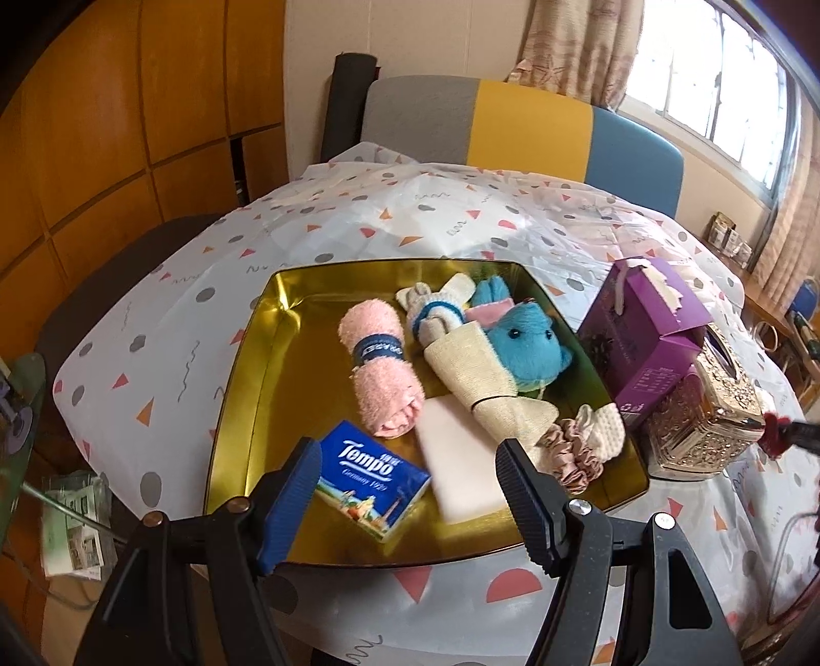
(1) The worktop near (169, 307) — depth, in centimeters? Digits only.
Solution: 34.9
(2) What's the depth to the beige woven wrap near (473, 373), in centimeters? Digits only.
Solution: 21.6
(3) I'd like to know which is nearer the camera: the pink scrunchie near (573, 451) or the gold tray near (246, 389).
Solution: pink scrunchie
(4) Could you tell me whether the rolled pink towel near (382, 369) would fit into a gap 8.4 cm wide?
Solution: yes
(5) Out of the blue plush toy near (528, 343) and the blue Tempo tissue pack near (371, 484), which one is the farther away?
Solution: blue plush toy
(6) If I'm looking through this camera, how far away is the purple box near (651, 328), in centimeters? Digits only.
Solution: 17.3
